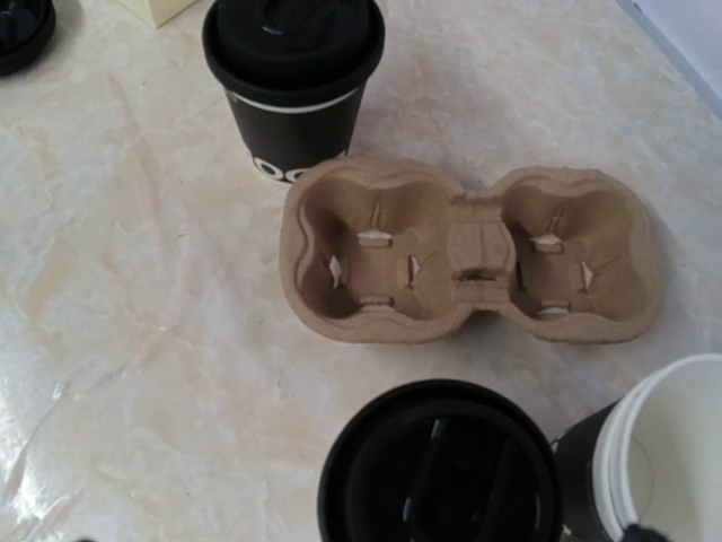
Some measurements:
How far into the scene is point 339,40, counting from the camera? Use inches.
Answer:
The camera is 9.8 inches from point 339,40.
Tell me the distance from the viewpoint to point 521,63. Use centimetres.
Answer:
Estimated at 40.8 centimetres.
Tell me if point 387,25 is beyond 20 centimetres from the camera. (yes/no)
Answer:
yes
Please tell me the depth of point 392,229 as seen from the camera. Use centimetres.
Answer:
34.5 centimetres from the camera.
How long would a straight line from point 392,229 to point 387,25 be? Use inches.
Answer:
About 6.9 inches.
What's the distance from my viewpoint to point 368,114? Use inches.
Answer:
Approximately 15.0 inches.
